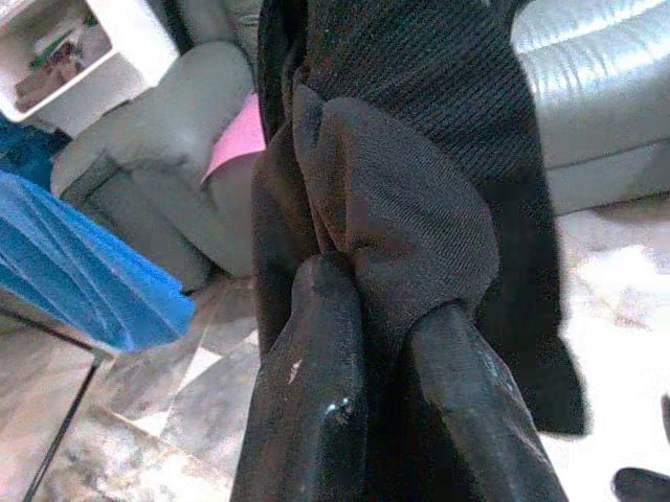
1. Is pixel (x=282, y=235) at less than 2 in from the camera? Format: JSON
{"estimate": false}
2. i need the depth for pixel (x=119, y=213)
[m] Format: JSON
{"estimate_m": 1.01}
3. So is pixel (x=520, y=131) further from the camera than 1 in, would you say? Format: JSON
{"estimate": true}
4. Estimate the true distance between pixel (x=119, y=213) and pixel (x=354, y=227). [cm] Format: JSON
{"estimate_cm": 108}
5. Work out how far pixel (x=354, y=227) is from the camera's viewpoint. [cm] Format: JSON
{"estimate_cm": 8}
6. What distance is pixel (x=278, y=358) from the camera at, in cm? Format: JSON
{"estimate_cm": 6}
